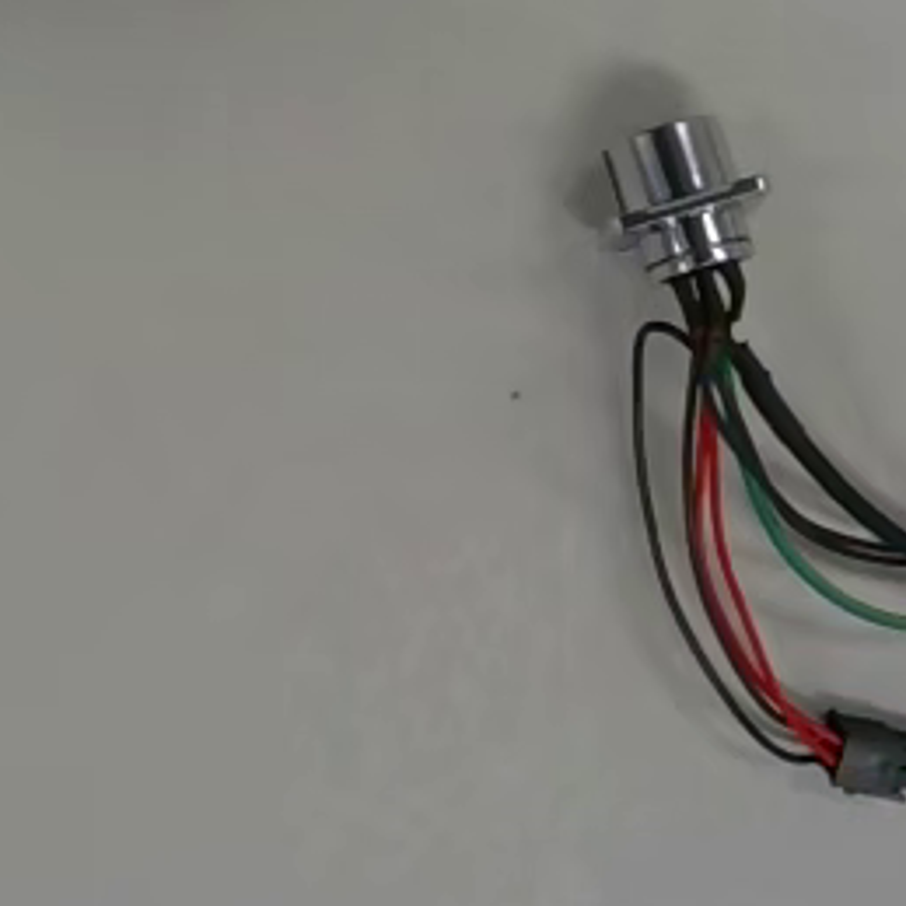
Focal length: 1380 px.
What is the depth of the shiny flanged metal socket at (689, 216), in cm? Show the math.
Actual span ≈ 3.2 cm
Edge pixels: (663, 123), (704, 268)
Span in the image = √((704 - 663)² + (268 - 123)²) = 151 px
Distance from the camera = focal length · actual span / span in the image = 1380 · 3.2 / 151 = 29.2 cm
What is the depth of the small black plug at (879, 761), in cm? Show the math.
Actual span ≈ 1.6 cm
Edge pixels: (871, 794), (888, 726)
Span in the image = √((888 - 871)² + (794 - 726)²) = 70 px
Distance from the camera = focal length · actual span / span in the image = 1380 · 1.6 / 70 = 31.5 cm
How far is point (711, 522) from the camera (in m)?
0.310
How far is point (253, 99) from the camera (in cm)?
29.1
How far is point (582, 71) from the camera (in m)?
0.296
